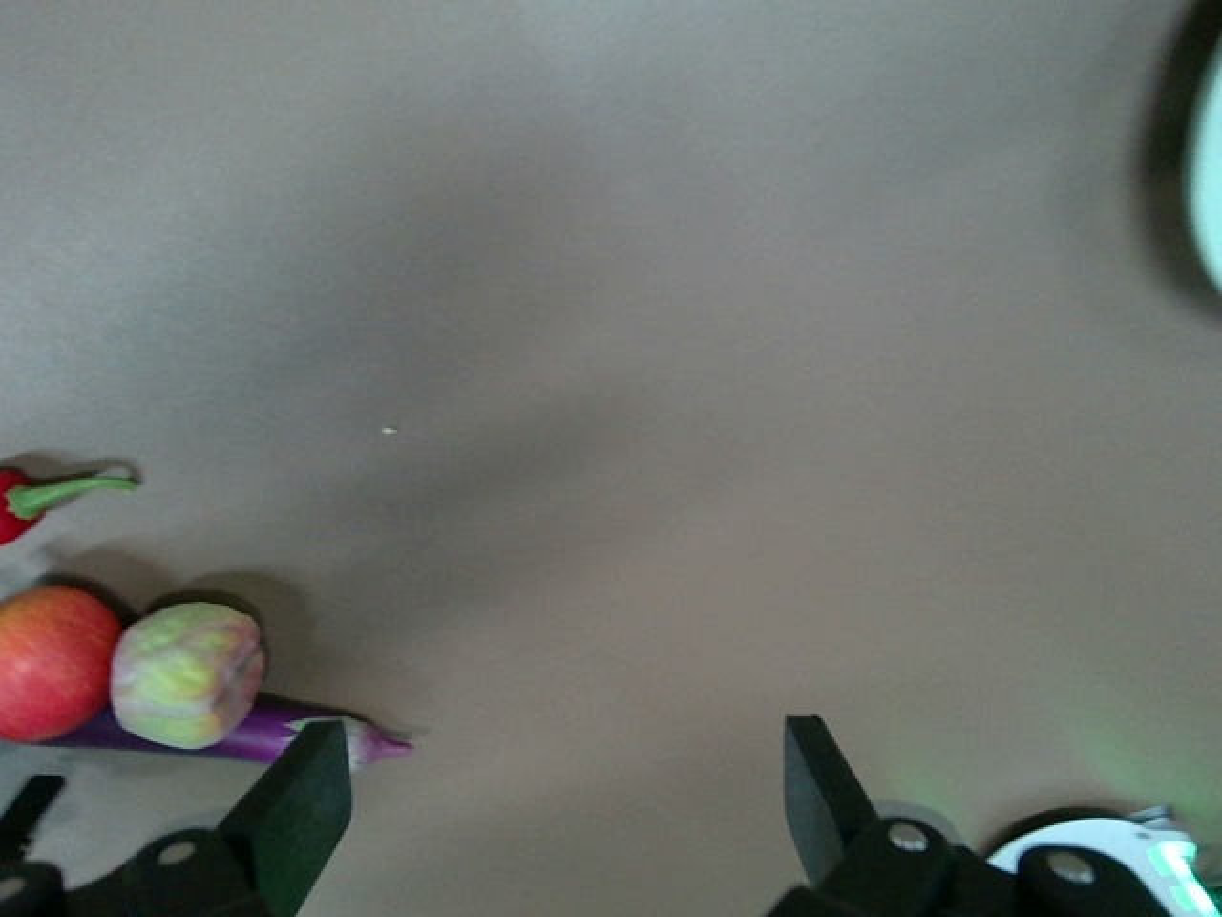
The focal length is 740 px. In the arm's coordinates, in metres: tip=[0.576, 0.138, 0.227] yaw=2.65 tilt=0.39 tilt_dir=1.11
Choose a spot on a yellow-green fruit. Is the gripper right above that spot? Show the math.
Yellow-green fruit: pixel (188, 663)
Going straight down, the gripper lands at: (579, 356)
Offset right in the image ≈ -0.206 m
Offset up in the image ≈ -0.141 m
Image right, in the arm's axes = (cos(yaw), sin(yaw)) = (cos(2.65), sin(2.65)) = (-0.882, 0.472)
Image up, in the arm's axes = (-sin(yaw), cos(yaw)) = (-0.472, -0.882)
Move = offset right * image right + offset up * image up = -0.206 * (-0.882, 0.472) + (-0.141) * (-0.472, -0.882) = (0.248, 0.027) m
Target = tip + move = (0.576, 0.138) + (0.248, 0.027) = (0.824, 0.165) m
Length of the move = sqrt(0.248^2 + 0.027^2) = 0.249 m
Lined up (within 0.02 m)? 0.249 >= 0.02, so no
